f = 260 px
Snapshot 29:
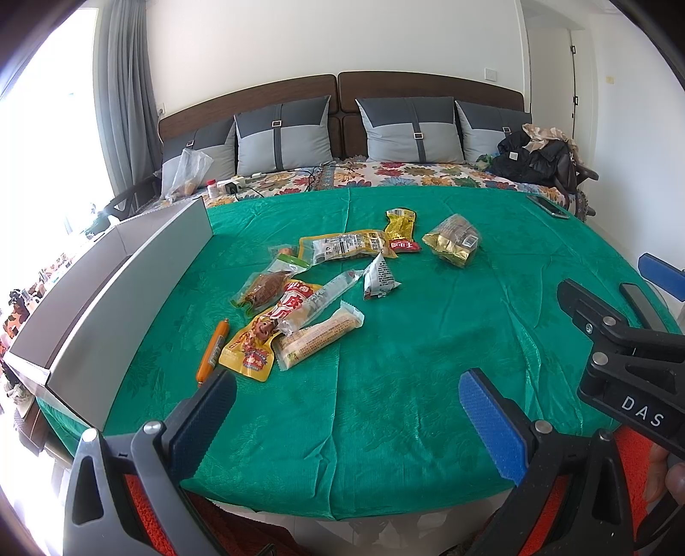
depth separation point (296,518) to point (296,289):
7 in
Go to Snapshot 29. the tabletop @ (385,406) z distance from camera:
9 in
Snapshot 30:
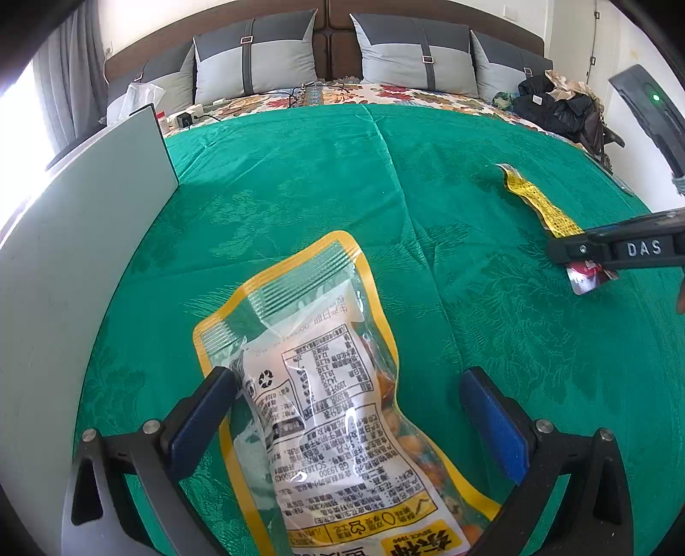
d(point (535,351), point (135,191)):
12 in
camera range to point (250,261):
6 in
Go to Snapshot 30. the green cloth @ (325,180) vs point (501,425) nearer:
point (501,425)
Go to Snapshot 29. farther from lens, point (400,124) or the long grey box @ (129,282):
point (400,124)
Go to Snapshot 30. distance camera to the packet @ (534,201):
7 in
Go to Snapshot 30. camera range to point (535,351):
5 in
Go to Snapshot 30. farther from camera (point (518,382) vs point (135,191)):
point (135,191)
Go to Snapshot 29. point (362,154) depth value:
56 in
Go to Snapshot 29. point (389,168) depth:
47 in
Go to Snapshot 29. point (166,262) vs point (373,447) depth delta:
7 in
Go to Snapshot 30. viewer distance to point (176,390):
4 in
